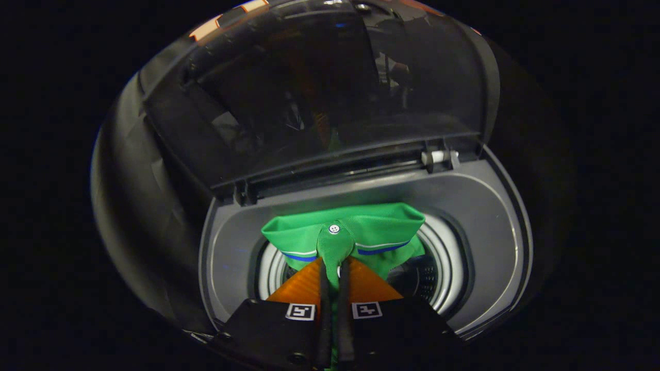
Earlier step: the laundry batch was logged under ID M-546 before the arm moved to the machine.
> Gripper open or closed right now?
Closed, pinching fabric
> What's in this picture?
A wrist-camera view of a gripper with orange fingers holding a green garment over the open tub of what looks like a top-load washing machine.
> Is point (387, 293) located more distant from the camera compared to point (245, 155)? Write 1 for yes and 0 for no.
0
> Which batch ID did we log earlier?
The laundry batch was logged as M-546.
> Estimate depth: the green shirt @ (361, 231). Answer in meters. Roughly is fine.
0.15 m
> whether point (385, 307) is farther from the viewer than point (221, 214)
Write 1 for yes and 0 for no.
0
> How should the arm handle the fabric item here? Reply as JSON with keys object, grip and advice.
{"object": "green garment", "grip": "firm pinch on the fabric", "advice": "move slowly and keep loose cloth from snagging on the rim or lid hinge"}
